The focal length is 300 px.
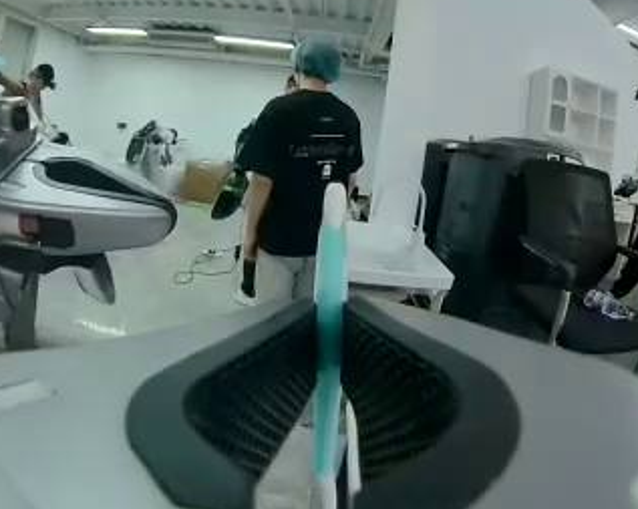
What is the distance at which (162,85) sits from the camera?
170.16 inches

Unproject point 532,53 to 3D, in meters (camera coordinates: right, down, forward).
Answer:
(2.052, -1.754, 2.055)

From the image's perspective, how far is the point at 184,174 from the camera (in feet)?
15.89

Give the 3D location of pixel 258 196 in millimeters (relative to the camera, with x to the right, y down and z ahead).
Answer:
(-231, -214, 1140)

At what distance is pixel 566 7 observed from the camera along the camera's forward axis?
1.84 metres

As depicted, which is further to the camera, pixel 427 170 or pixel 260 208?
pixel 427 170

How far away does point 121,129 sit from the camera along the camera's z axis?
15.328 feet

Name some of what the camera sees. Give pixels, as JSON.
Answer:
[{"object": "teal toothbrush", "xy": [327, 328]}]

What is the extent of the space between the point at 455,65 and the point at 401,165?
53.88 inches

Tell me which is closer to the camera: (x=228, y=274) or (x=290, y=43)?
(x=228, y=274)

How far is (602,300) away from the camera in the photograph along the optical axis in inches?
36.70

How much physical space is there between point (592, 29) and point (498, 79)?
145.5 cm

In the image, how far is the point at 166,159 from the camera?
4.52 m

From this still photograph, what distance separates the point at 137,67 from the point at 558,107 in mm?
6147

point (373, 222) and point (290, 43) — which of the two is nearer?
point (373, 222)

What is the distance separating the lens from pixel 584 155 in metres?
2.18

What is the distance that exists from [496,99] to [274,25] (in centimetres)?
287.0

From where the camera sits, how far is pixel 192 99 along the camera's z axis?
4379 mm
